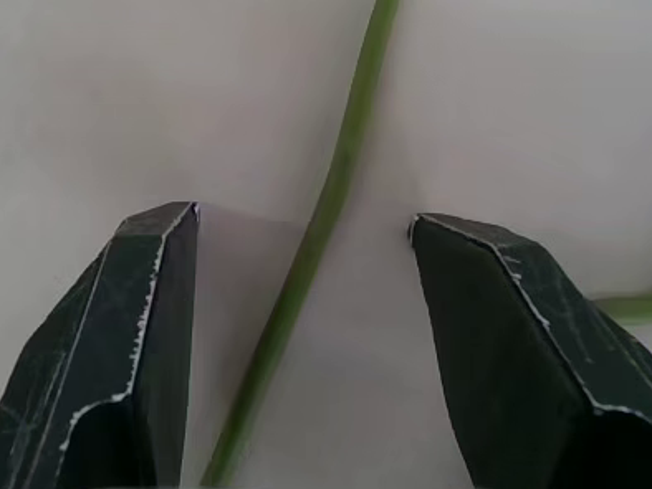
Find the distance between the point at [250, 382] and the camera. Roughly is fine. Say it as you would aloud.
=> ten centimetres
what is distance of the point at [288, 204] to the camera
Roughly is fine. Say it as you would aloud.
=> eleven centimetres
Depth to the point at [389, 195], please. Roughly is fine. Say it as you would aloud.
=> eleven centimetres
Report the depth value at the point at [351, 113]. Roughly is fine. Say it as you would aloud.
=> eleven centimetres
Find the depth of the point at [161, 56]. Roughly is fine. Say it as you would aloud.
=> eleven centimetres
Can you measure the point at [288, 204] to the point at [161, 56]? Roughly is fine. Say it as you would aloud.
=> three centimetres
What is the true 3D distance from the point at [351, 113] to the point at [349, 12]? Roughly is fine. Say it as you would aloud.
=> two centimetres
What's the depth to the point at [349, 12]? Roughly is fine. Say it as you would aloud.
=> eleven centimetres
